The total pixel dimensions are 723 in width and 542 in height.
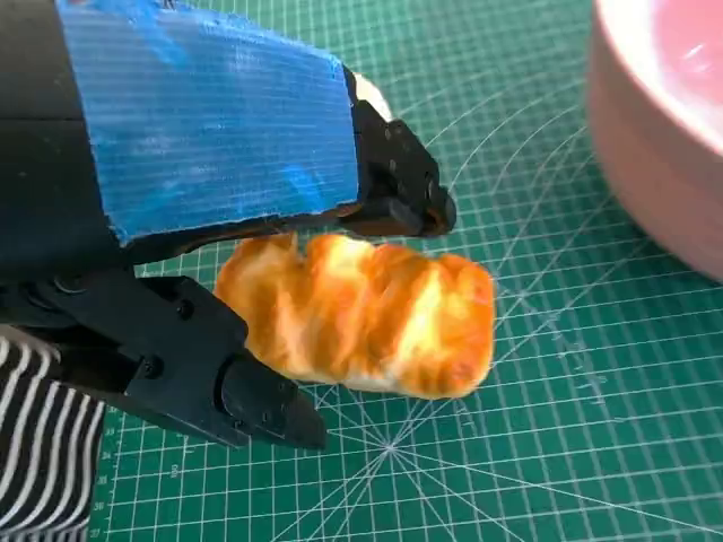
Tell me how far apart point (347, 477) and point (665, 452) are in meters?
0.112

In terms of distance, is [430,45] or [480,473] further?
[430,45]

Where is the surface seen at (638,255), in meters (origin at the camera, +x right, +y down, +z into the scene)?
(0.120, -0.008, 0.189)

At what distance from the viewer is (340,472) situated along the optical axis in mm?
161

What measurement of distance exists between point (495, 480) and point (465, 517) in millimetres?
16

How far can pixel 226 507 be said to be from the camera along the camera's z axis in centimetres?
15.9

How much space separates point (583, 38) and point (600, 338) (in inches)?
7.29

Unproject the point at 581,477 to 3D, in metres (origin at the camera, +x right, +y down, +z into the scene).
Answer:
(0.077, 0.071, 0.153)

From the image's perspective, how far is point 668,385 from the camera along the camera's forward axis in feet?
0.538

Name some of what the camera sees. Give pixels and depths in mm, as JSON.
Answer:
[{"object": "loaf", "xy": [366, 311], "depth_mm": 138}, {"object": "green cutting mat", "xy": [542, 428], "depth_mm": 161}]

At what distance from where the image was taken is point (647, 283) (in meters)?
0.183

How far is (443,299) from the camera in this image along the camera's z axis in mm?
139

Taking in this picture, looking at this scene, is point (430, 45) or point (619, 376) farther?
point (430, 45)

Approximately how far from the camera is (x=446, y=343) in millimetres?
136

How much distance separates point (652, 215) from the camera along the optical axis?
0.478 ft

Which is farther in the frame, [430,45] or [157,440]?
[430,45]

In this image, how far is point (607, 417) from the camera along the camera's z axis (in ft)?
0.528

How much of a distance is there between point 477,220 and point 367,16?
0.175 m
